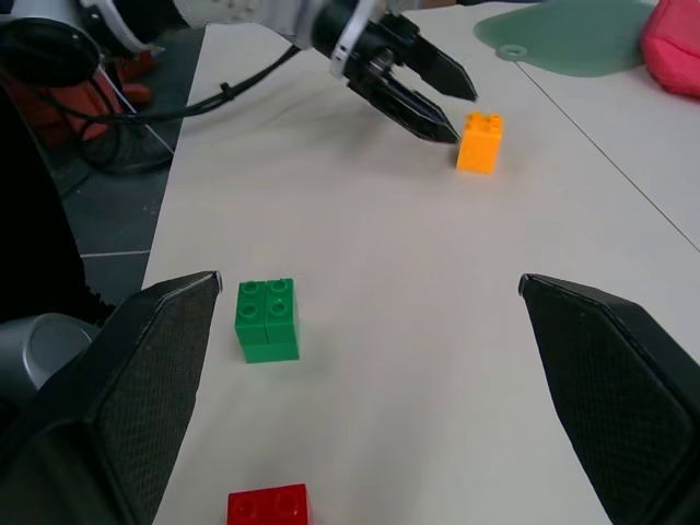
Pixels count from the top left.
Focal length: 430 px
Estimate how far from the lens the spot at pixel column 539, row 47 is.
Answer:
52.5 cm.
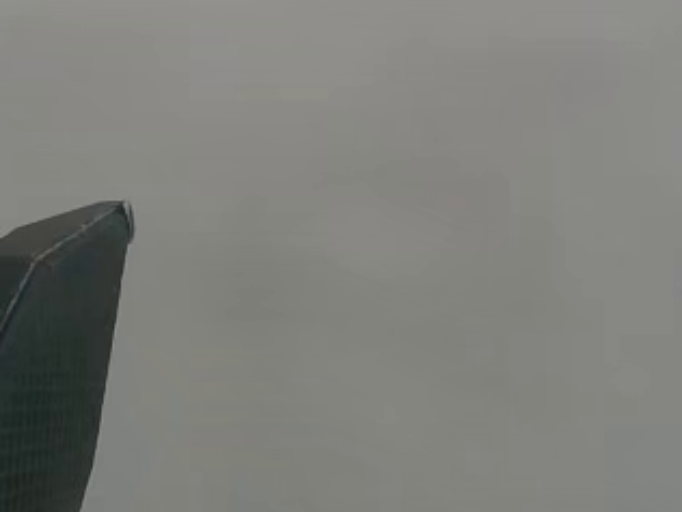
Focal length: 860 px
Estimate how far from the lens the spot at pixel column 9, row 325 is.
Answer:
6.7 cm.
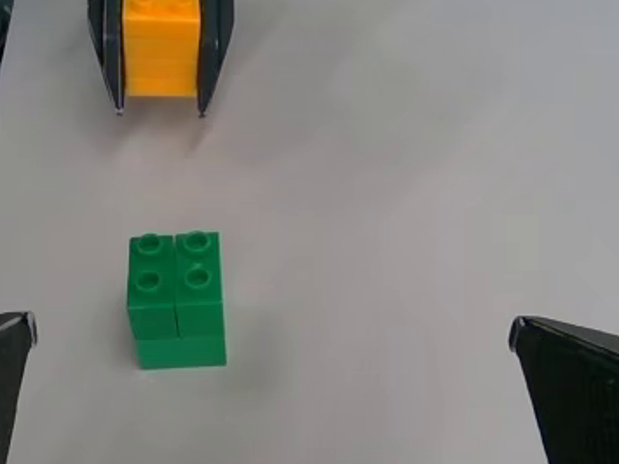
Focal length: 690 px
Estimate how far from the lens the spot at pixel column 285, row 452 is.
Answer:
21.4 cm.
